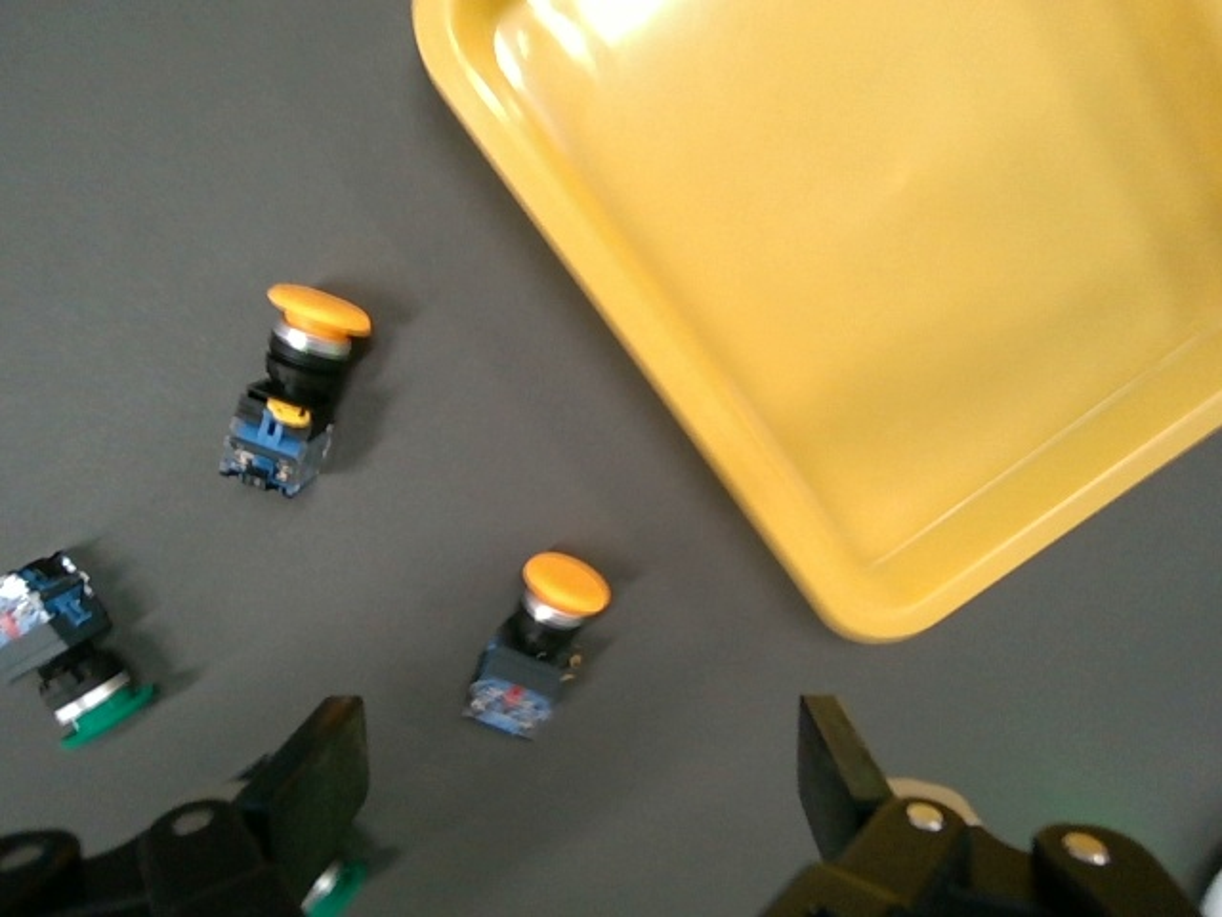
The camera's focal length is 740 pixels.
- approx. length of the yellow button located at 566,583 (inches): 1.5
